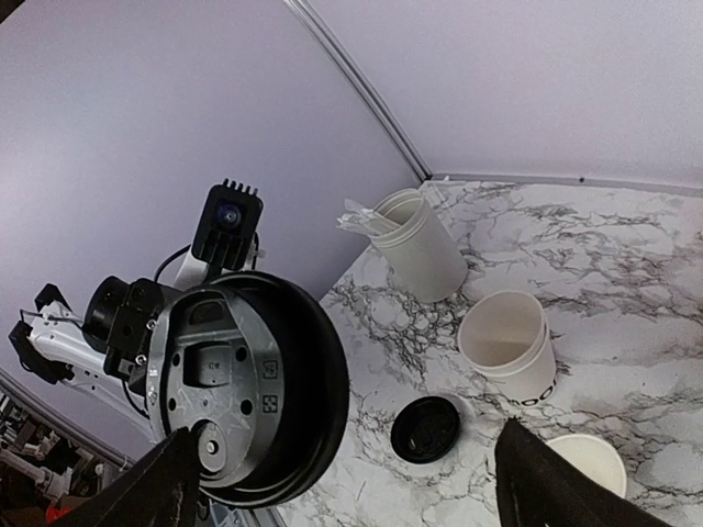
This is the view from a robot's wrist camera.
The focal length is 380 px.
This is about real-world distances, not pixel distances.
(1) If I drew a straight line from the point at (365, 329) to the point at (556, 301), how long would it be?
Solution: 33.0cm
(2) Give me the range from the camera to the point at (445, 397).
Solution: 45.6cm
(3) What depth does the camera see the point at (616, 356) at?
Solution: 33.7cm
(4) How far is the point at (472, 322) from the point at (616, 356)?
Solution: 18.2cm
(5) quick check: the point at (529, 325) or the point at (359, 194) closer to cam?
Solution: The point at (529, 325)
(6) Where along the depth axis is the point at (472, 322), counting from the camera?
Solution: 36.4cm
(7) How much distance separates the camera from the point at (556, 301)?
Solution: 44.4cm
